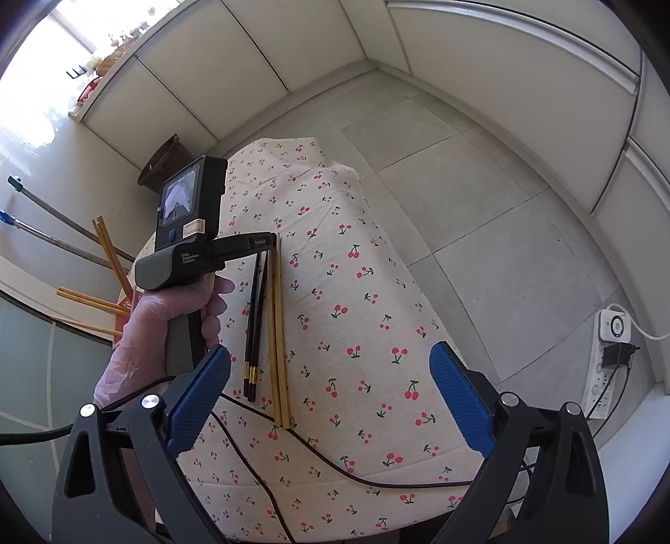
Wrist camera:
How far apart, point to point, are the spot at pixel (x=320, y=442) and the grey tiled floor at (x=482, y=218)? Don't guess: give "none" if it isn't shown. 21.0 in
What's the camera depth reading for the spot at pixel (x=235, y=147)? 43.3 in
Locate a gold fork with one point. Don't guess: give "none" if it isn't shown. none
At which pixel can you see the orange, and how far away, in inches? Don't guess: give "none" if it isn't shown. none
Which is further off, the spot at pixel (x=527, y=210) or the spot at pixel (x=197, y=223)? the spot at pixel (x=527, y=210)
